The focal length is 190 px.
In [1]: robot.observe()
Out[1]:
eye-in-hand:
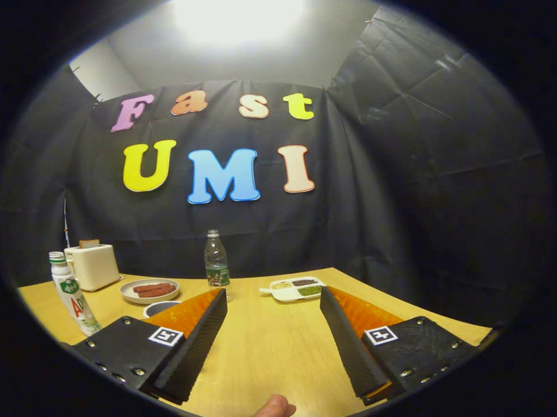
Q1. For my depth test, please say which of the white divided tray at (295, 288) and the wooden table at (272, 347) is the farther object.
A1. The white divided tray.

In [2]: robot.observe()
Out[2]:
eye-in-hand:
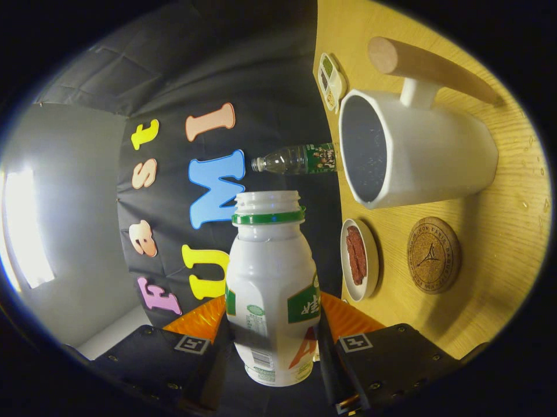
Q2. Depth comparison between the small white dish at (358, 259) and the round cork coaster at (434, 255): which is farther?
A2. The small white dish.

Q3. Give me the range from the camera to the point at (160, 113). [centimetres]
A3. 79.0 centimeters.

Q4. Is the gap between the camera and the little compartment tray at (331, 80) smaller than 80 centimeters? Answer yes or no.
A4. Yes.

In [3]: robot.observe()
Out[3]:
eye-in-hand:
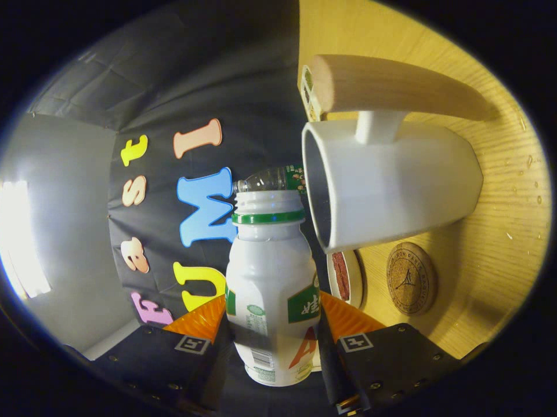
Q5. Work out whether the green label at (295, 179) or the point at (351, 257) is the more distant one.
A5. The green label at (295, 179).

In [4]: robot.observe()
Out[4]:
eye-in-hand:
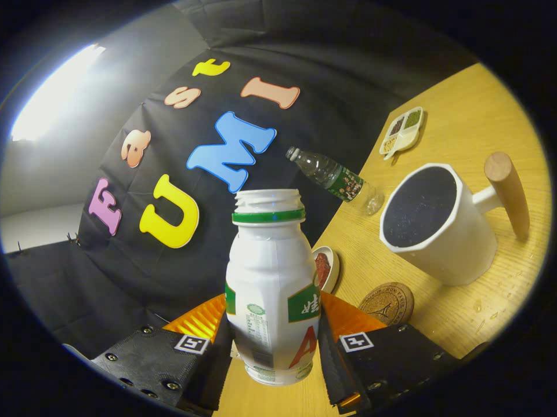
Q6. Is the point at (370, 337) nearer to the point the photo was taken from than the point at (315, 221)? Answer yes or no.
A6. Yes.

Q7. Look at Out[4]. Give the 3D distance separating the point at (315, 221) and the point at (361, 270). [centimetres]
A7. 51.9 centimeters.

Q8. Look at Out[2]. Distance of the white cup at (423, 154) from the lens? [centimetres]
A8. 5.3 centimeters.

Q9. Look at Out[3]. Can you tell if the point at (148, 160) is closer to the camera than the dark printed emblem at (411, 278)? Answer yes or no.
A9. No.

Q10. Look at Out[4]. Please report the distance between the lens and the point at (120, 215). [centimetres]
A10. 77.0 centimeters.

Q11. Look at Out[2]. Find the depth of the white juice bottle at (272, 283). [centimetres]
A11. 8.4 centimeters.

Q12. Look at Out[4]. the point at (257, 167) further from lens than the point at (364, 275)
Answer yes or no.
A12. Yes.

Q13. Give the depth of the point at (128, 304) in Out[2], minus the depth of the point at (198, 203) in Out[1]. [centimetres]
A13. 42.4 centimeters.

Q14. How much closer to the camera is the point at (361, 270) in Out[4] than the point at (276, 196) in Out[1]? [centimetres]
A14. 66.3 centimeters.

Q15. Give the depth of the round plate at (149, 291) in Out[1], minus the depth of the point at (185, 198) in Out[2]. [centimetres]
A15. -40.6 centimeters.

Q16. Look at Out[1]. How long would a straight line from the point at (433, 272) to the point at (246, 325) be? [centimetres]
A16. 72.4 centimeters.

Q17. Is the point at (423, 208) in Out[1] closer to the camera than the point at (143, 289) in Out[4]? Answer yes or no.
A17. Yes.

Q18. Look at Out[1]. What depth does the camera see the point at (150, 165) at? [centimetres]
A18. 80.5 centimeters.

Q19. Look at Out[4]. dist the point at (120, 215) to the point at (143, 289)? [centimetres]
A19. 46.6 centimeters.

